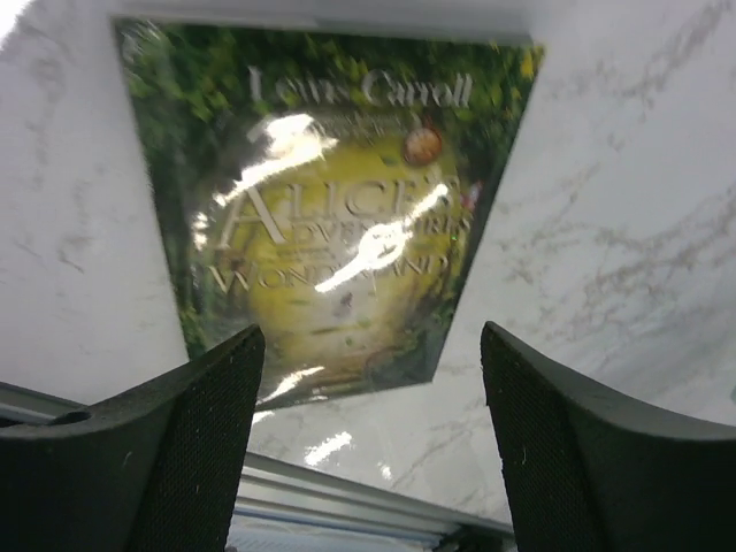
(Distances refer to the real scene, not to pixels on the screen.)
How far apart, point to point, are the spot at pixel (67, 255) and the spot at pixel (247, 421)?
approx 0.119 meters
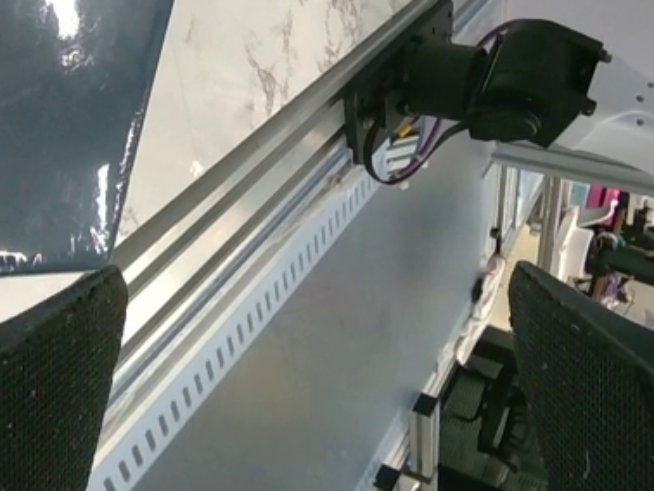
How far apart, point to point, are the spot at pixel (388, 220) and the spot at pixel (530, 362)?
approx 0.513 meters
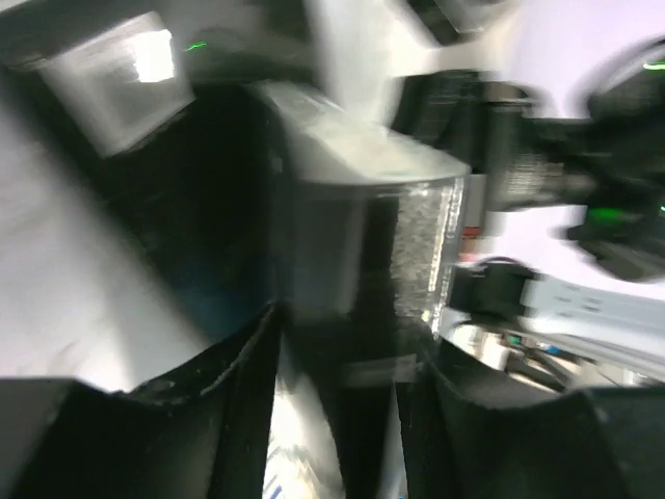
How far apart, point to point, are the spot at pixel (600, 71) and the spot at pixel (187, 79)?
approx 0.688 meters
